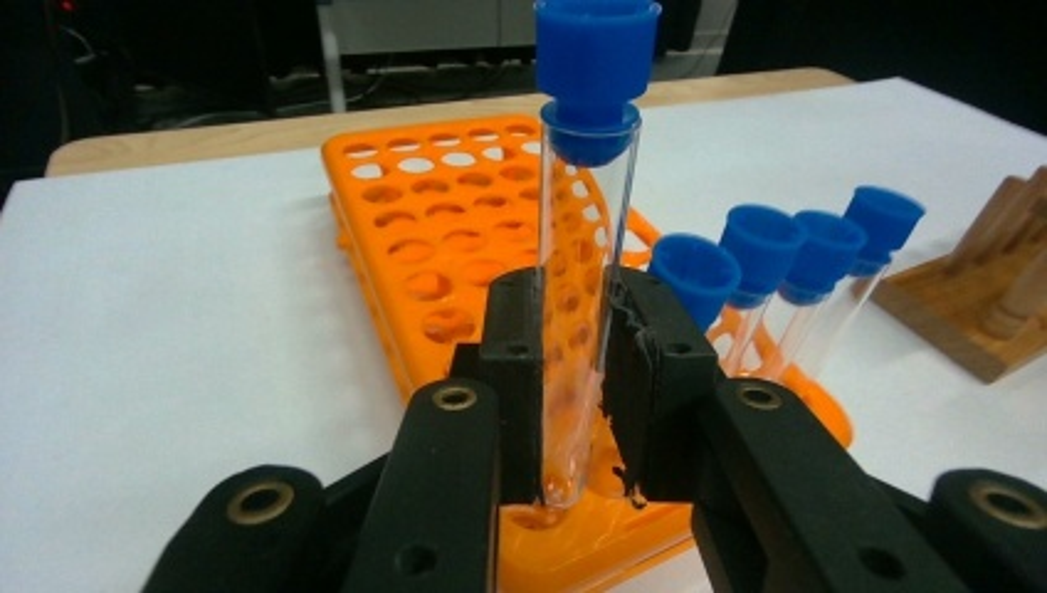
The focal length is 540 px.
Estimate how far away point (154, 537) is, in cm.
17.0
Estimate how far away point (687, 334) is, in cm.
7.7
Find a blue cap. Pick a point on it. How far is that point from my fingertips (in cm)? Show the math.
Where the fingertips would meet: pixel (569, 332), depth ≈ 11.4 cm
Blue cap: pixel (695, 265), depth ≈ 8.6 cm
Ahead = object depth − fingertip depth = 8.6 − 11.4 = -2.8 cm
Right of the fingertips ≈ 1.8 cm
Down from the fingertips ≈ -1.2 cm
Straight-line distance = √(ahead² + right² + down²) = √((-2.8)² + 1.8² + (-1.2)²) = 3.5 cm
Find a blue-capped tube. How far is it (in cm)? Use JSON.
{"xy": [593, 30], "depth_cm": 5.7}
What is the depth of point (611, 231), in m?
0.073
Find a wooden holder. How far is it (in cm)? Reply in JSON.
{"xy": [969, 300], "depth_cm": 27.9}
